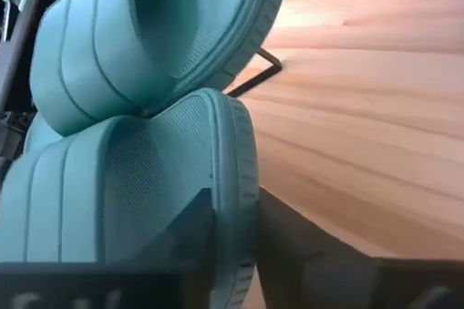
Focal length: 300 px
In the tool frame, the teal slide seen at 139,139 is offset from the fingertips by 0.04 meters to the left, 0.01 meters up and 0.03 meters forward.
